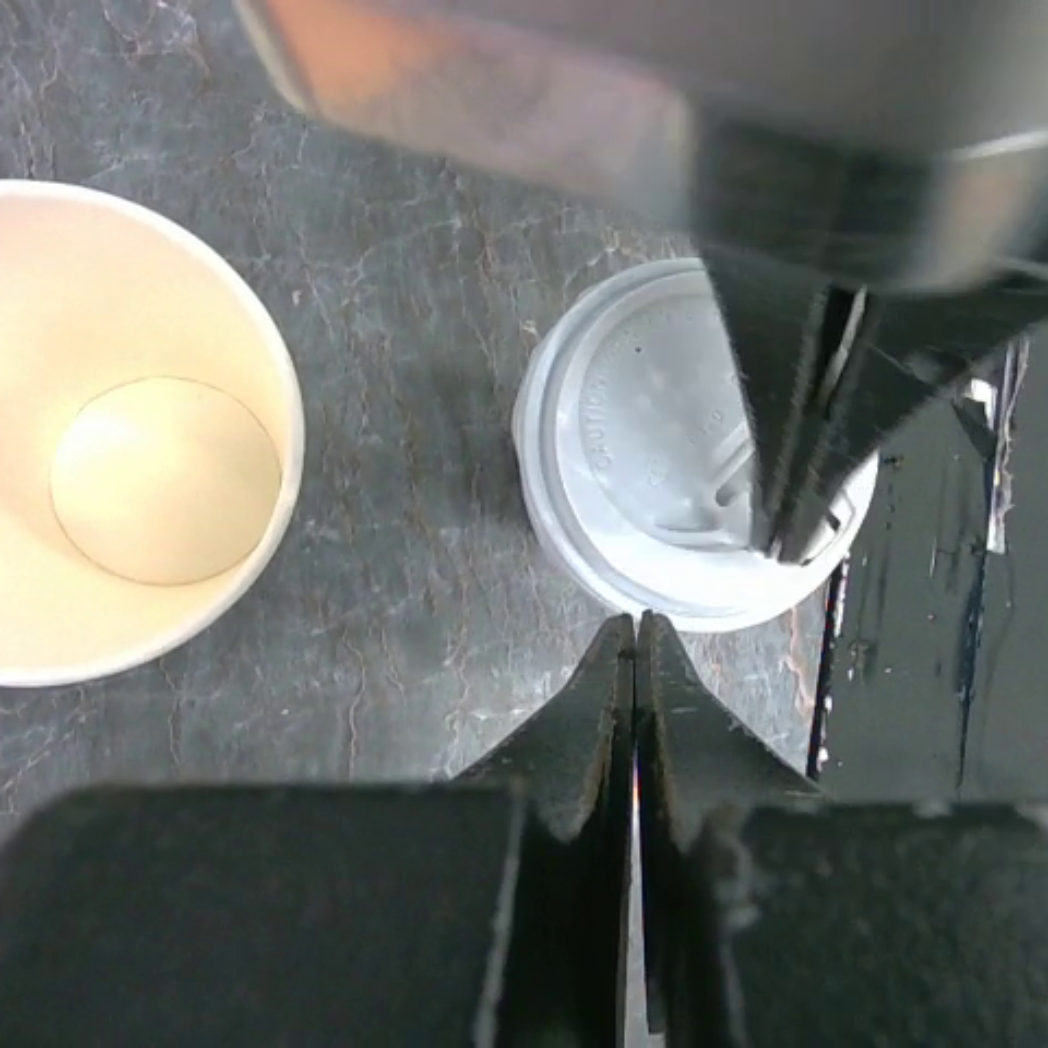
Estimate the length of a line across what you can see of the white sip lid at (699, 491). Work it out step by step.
Real size ≈ 8.4 cm
Edge pixels: (555, 329), (797, 602)
Size in pixels = √((797 − 555)² + (602 − 329)²) = 365 px
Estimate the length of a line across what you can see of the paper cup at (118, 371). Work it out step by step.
Real size ≈ 8.4 cm
Edge pixels: (118, 199), (118, 669)
Size in pixels = 669 − 199 = 470 px
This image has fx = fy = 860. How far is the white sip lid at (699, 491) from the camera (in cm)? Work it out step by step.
Depth = focal length × real size / size in pixels = 860 × 8.4 / 365 = 19.8 cm
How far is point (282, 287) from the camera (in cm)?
26.4
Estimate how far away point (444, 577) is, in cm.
27.6
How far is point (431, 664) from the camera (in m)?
0.274
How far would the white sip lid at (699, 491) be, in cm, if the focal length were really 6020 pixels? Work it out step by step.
Depth = focal length × real size / size in pixels = 6020 × 8.4 / 365 = 138.5 cm
